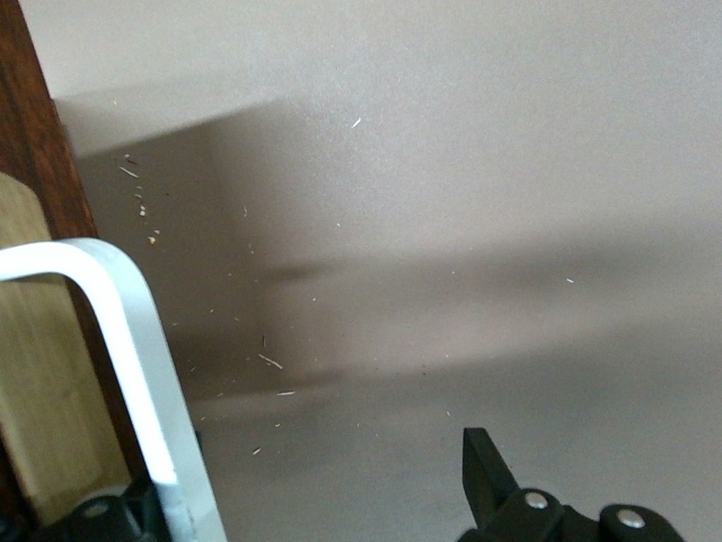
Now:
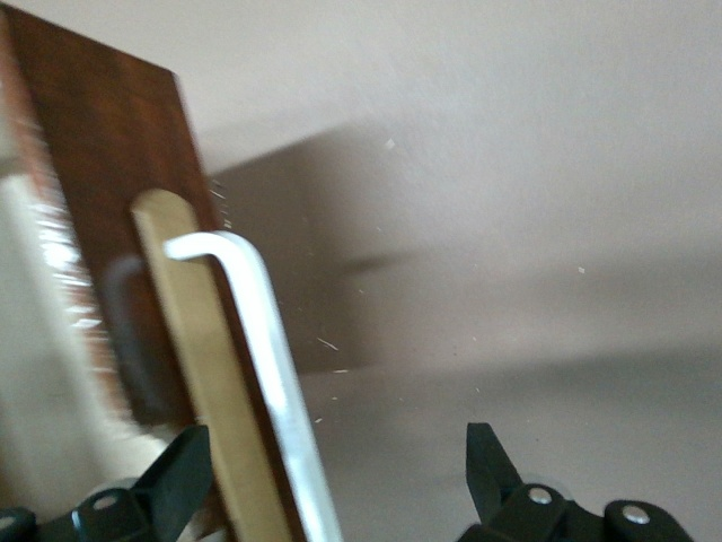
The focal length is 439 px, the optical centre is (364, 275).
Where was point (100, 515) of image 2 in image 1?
on the gripper
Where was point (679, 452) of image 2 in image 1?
[657, 475]
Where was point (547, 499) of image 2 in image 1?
on the gripper
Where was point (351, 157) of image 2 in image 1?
[306, 135]
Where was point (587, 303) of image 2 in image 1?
[573, 317]
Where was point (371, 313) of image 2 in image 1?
[325, 325]
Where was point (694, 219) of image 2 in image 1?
[690, 228]
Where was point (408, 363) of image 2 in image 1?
[368, 383]
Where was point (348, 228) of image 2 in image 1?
[299, 222]
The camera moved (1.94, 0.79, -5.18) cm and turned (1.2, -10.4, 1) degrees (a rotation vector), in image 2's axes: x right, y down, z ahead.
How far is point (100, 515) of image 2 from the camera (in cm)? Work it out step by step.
Match in image 1: it moves with the camera, so can't triangulate
Depth ≈ 10.1 cm
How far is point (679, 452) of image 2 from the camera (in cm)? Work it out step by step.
Match in image 1: (657, 475)
Lens distortion: small
Corrected for the turn = (657, 475) rotated by (-1.2, 10.4, -1) degrees = (799, 513)
Disparity in x = 799 - 679 = 120 px
Pixels from centre = 799 - 364 = 435 px
Depth = (focal length × move right - pixels from centre × move ahead) / disparity = (439 × 1.94 - 435 × (-5.18)) / 120 = (851.66 - (-2253.3)) / 120 = 3104.96 / 120 = 25.9 cm
